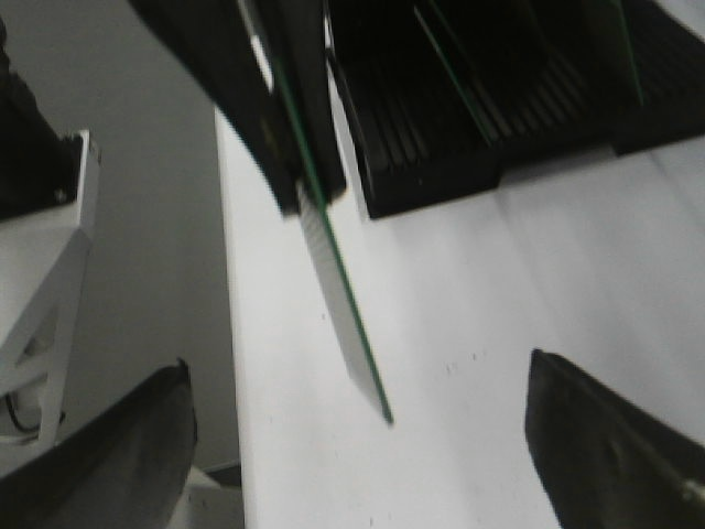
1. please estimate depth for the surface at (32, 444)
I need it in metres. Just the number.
0.511
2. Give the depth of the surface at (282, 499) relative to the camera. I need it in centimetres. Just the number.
28.5
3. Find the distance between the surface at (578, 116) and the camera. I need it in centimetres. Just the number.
37.0
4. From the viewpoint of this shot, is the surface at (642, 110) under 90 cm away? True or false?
true
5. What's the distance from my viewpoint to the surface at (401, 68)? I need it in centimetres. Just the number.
44.4
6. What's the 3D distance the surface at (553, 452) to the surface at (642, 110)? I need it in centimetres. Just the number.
33.6
